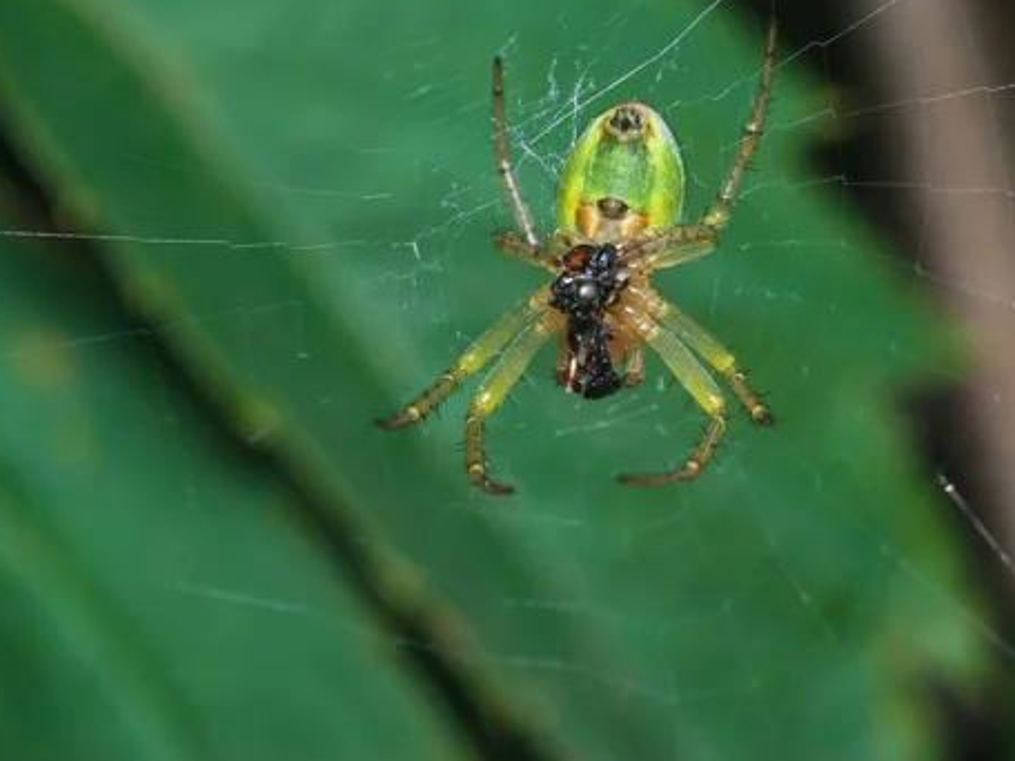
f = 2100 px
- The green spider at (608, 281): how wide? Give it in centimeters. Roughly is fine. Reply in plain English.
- Somewhere near 1 centimetre.
